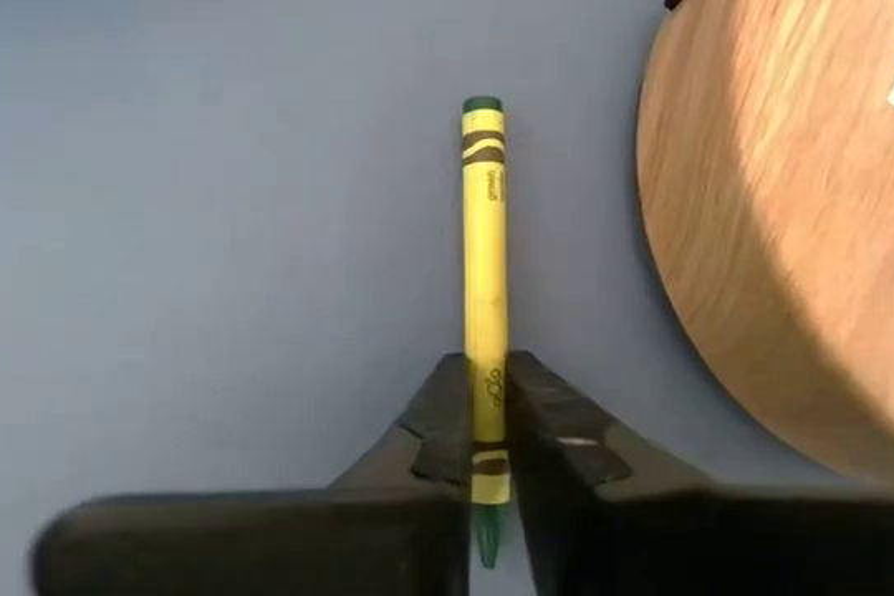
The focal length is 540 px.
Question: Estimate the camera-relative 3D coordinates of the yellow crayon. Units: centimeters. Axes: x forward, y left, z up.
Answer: (9.4, -0.8, 3.1)

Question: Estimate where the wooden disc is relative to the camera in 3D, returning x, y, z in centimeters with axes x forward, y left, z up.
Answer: (7.3, -5.0, 1.7)

